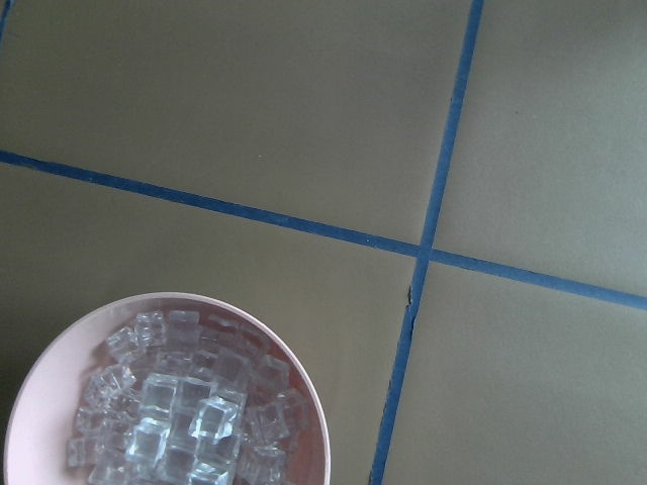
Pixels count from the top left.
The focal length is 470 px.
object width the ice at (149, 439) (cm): 2.5
